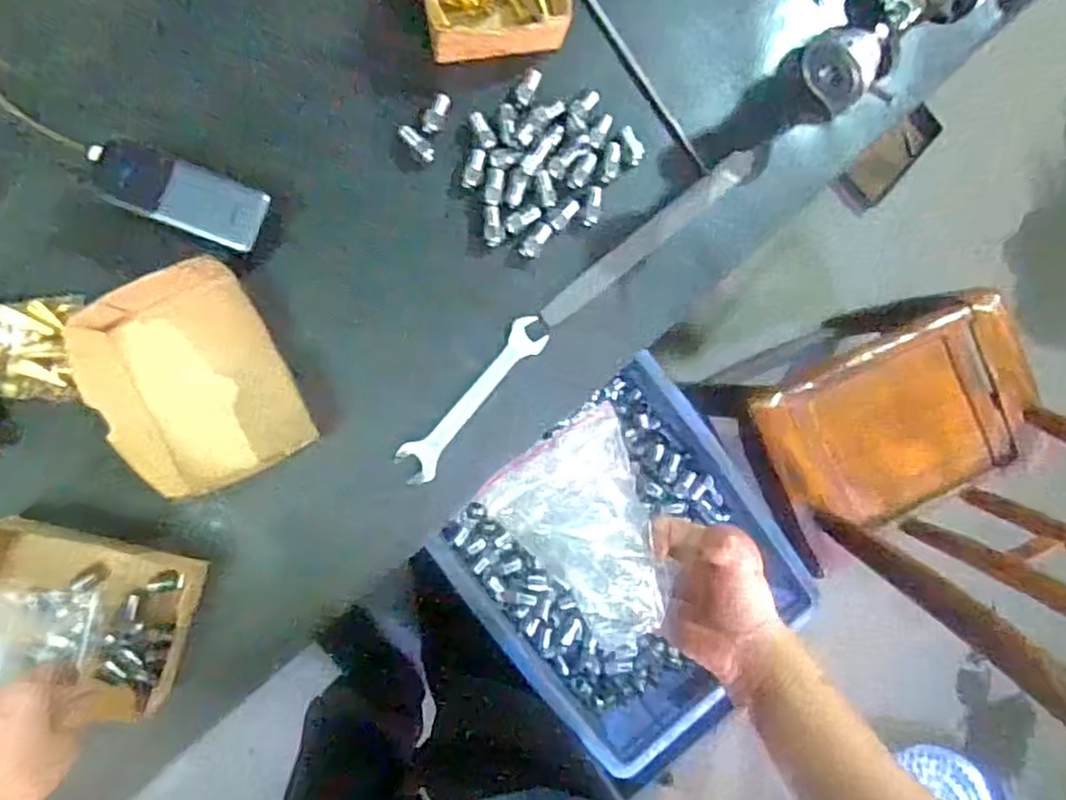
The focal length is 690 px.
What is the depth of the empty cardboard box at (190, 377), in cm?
55.4
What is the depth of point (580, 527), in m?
0.411
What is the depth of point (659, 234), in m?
0.642
